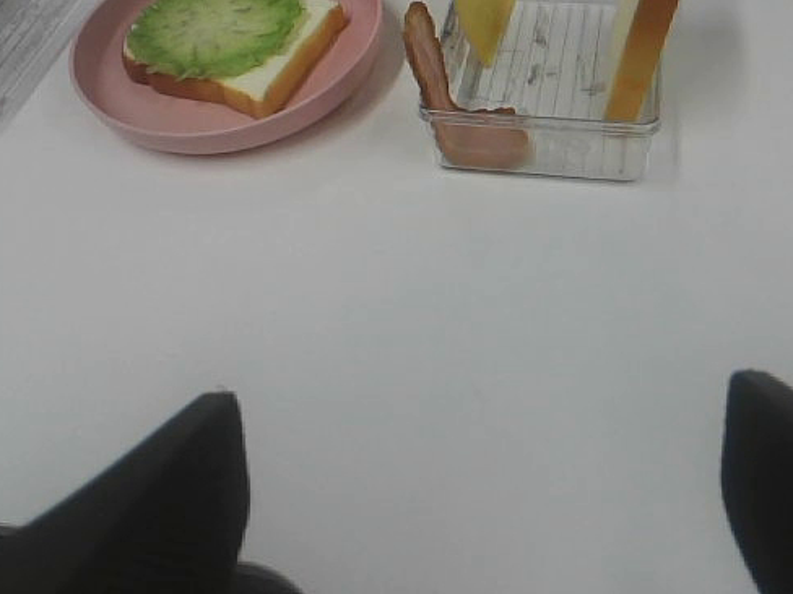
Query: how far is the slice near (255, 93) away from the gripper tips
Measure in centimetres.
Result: About 42.0 centimetres straight-line.
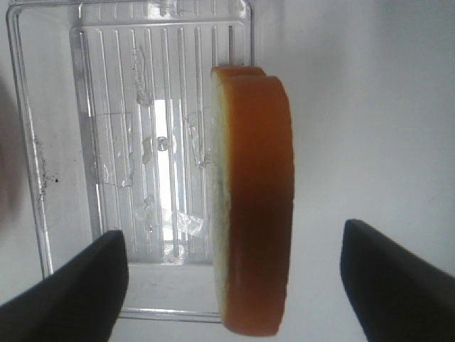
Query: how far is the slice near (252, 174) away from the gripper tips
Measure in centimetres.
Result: About 2.9 centimetres straight-line.
